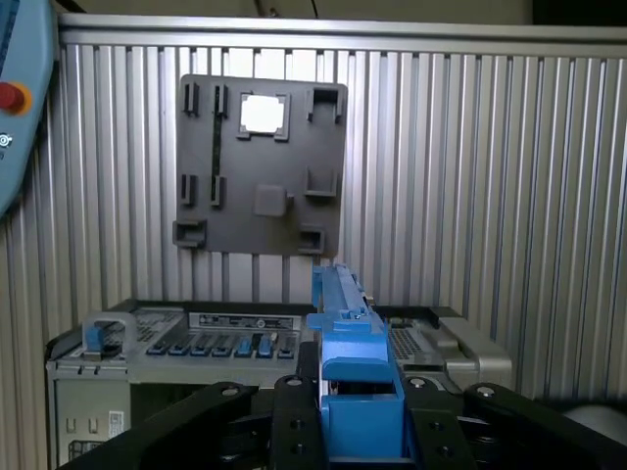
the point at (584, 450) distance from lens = 8.3cm
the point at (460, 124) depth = 49.2cm
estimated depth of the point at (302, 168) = 48.4cm
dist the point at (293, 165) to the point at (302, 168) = 1.2cm
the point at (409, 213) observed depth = 49.8cm
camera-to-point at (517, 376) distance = 52.4cm
